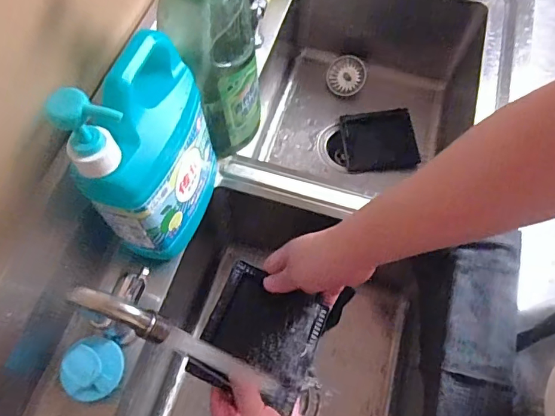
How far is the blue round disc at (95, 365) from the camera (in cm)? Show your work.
Edges: (91, 335), (91, 402)
Actual size ≈ 6.4 cm
Size in pixels = 402 - 335 = 67 px
Focal length ≈ 460 px
Distance from the camera = focal length * actual size / size in pixels = 460 * 6.4 / 67 = 43.9 cm
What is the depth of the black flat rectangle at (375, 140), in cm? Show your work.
Edges: (342, 147), (415, 137)
Actual size ≈ 13.5 cm
Size in pixels = sqrt((415 - 342)^2 + (147 - 137)^2) = 74 px
Distance from the camera = focal length * actual size / size in pixels = 460 * 13.5 / 74 = 83.9 cm
